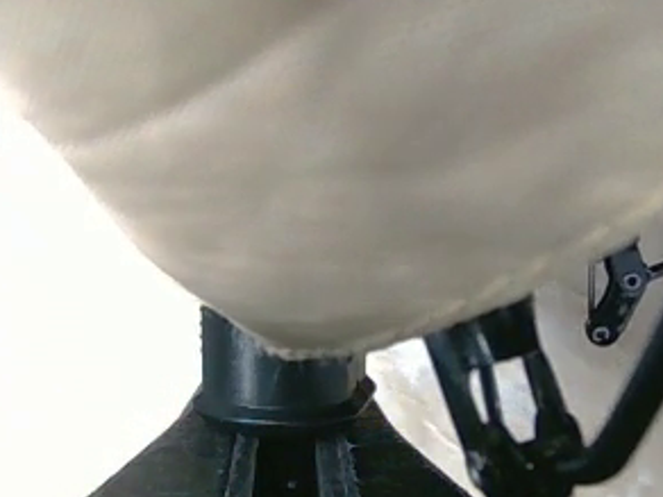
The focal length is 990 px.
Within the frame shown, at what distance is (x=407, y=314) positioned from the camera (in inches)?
3.41

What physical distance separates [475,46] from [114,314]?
0.193 metres

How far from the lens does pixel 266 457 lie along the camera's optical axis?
0.330 feet

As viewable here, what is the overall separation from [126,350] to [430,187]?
0.184 m

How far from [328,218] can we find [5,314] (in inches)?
8.15

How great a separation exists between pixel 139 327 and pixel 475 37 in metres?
0.189

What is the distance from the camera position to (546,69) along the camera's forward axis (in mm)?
71

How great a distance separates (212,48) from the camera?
71 millimetres

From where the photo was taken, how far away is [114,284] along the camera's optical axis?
0.810ft

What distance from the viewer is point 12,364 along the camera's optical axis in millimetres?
268

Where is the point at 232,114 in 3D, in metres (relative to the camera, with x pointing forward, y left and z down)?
(0.074, 0.008, -0.010)

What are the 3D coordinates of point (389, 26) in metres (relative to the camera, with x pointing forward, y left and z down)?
(0.069, -0.004, -0.016)

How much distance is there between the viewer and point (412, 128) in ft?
0.244

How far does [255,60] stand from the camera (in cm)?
7.1

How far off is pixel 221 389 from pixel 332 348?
0.023m

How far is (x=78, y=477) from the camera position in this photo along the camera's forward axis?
0.867 feet

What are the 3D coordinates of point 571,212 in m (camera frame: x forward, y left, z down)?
(0.079, -0.019, -0.003)
